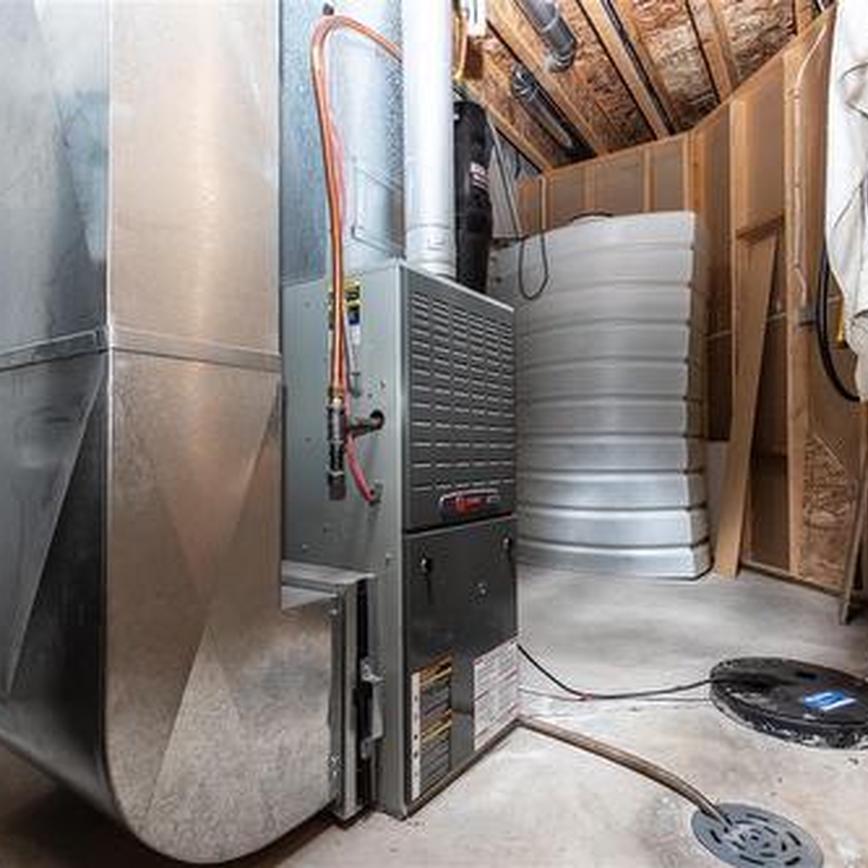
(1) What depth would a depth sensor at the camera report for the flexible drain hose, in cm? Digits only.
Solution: 153
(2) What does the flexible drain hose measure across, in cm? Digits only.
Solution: 3
